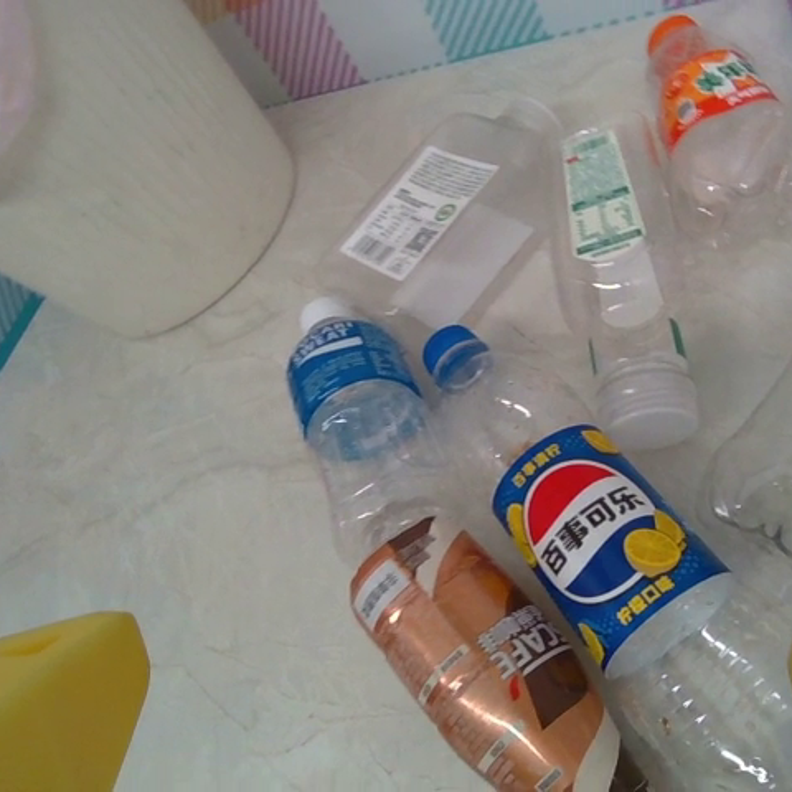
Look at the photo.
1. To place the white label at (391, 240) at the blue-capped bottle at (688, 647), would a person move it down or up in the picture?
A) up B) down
B
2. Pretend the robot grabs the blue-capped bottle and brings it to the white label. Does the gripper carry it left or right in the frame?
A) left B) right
A
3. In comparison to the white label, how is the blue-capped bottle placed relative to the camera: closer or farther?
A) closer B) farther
A
